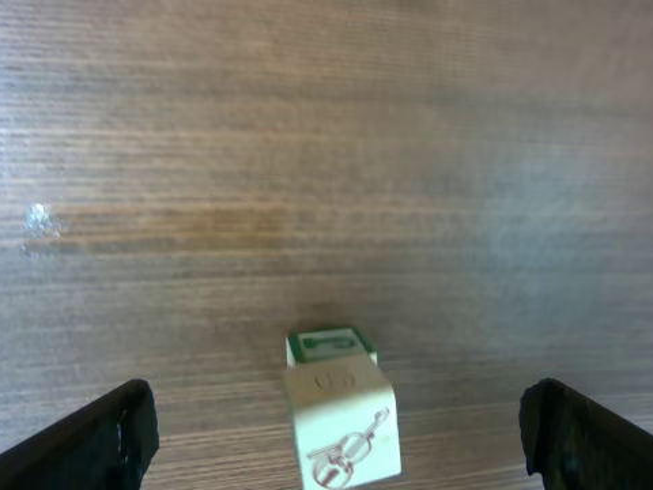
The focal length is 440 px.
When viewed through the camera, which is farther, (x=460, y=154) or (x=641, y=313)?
(x=641, y=313)

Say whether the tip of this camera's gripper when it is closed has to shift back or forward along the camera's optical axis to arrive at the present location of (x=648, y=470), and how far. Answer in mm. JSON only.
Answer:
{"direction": "back", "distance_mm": 37}

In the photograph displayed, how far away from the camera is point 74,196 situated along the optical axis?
0.157 meters

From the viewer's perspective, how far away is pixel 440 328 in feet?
0.634

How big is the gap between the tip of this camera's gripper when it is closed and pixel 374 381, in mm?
39

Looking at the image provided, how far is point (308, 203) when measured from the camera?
173 mm

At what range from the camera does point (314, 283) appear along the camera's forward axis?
0.179m

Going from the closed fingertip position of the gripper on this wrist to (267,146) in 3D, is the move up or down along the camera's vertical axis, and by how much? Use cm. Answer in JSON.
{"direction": "up", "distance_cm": 7.1}

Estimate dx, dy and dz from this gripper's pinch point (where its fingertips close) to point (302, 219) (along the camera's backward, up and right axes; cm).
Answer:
(-7.9, 4.4, -1.3)

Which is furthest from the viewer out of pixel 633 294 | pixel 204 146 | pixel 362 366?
pixel 633 294

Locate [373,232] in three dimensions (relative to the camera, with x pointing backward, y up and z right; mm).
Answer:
(-180, 5, 19)

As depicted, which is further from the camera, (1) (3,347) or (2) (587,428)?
(1) (3,347)

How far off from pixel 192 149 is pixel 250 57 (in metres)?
0.039

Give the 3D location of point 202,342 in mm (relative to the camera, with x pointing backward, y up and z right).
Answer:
(-175, -38, -48)

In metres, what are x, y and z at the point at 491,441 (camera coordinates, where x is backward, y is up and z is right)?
(-0.210, -0.095, 0.080)

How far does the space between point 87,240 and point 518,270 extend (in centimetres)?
17.6

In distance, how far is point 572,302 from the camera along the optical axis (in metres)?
0.204

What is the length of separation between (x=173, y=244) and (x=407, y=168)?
0.095 meters

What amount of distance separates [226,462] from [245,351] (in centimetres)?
4.9

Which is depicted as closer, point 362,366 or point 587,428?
point 587,428

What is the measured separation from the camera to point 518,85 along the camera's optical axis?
18.0cm

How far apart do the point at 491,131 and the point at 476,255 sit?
0.053m

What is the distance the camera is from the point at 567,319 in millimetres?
205

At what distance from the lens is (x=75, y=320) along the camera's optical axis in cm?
16.5

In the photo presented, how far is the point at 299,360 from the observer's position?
0.154 m

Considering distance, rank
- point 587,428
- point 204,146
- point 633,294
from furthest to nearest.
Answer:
point 633,294 → point 204,146 → point 587,428
